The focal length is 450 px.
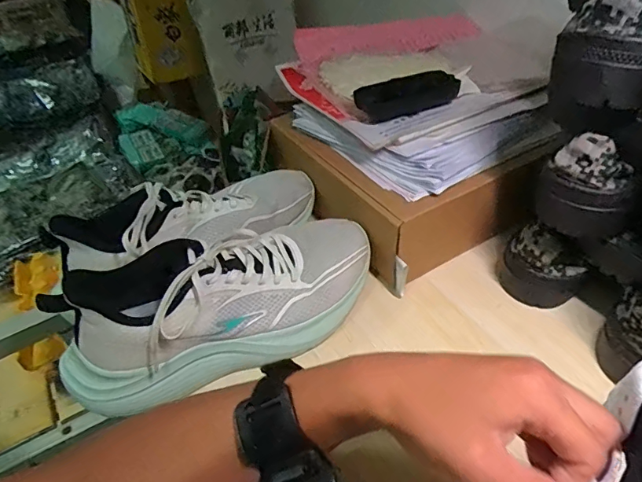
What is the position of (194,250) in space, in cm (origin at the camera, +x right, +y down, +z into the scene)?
(-10.8, 0.8, 38.9)

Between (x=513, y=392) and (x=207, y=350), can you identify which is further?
(x=207, y=350)

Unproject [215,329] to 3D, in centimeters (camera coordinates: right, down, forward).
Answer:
(-8.4, 7.1, 36.2)

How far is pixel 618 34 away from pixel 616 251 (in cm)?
16.9

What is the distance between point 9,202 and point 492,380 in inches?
48.90

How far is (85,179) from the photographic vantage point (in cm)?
112.8

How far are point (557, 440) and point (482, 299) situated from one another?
9.32 inches

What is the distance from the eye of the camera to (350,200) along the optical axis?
0.49m

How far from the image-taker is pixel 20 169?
1304 millimetres

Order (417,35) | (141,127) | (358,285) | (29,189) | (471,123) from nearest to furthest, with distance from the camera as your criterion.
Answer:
1. (358,285)
2. (471,123)
3. (417,35)
4. (29,189)
5. (141,127)

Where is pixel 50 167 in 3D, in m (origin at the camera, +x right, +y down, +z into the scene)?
(-0.772, -0.211, 1.299)

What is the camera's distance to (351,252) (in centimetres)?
42.2

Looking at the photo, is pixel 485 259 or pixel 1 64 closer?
pixel 485 259

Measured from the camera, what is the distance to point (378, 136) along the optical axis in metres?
0.47

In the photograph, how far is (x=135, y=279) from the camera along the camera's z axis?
393 millimetres

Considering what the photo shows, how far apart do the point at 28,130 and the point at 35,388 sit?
3.209 feet

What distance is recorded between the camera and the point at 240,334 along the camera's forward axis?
377mm

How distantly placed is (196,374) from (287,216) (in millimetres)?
193

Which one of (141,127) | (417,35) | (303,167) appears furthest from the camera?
(141,127)

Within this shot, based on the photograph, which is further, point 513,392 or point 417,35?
point 417,35

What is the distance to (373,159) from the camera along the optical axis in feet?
1.54

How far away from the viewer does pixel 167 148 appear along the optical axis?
134.9 centimetres

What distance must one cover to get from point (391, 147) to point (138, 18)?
33.83 inches
